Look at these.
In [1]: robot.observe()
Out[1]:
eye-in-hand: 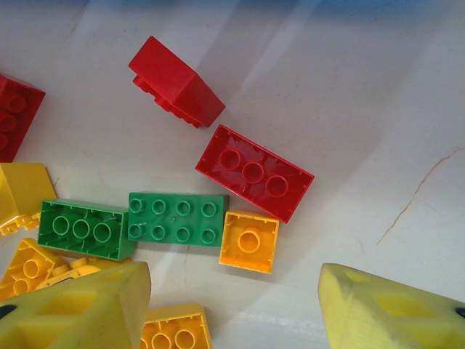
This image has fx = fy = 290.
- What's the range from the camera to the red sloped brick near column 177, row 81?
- 13 centimeters
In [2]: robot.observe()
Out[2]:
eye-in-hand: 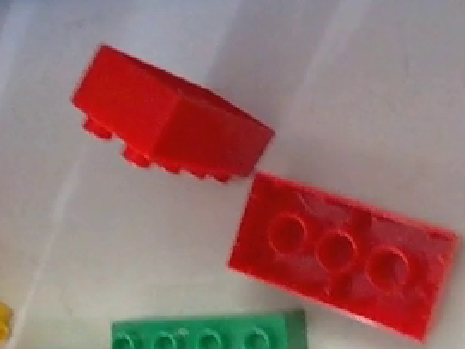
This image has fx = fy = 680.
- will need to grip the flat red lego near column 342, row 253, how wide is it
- 3 centimeters
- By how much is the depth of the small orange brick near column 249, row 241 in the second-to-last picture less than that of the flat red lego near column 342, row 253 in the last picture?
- 3 centimeters
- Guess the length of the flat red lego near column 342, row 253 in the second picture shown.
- 6 centimeters
